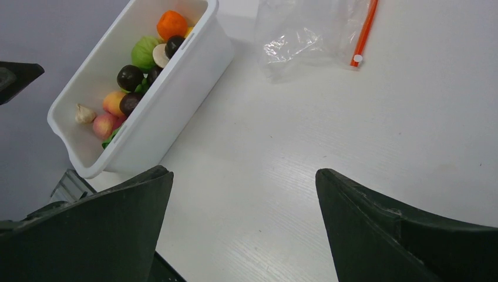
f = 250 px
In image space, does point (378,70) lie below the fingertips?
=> No.
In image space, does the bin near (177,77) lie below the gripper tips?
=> No.
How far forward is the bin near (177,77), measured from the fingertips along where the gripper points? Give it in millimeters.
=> About 320 millimeters.
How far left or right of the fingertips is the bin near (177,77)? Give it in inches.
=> Left 5.2 inches.
